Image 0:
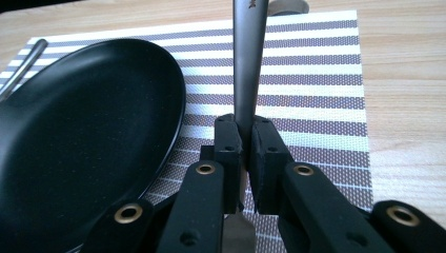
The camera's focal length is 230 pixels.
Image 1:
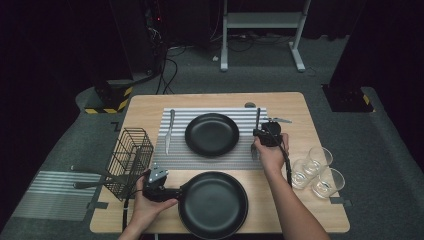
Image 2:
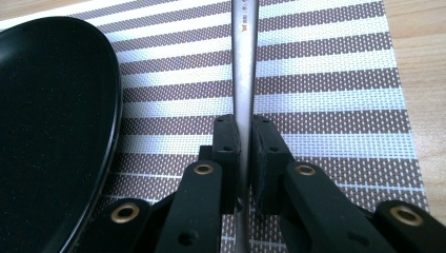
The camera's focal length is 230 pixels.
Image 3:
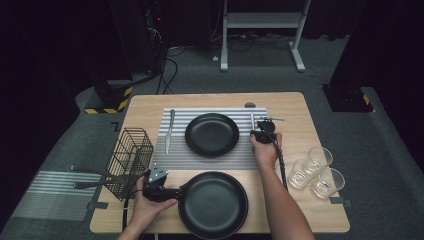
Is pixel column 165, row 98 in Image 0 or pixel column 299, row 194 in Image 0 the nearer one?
Pixel column 299, row 194 in Image 0
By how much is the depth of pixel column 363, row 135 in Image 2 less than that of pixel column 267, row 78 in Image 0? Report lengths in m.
0.101m
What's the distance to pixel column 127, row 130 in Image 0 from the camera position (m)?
0.199m
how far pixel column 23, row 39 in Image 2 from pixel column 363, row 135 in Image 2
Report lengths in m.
0.239m
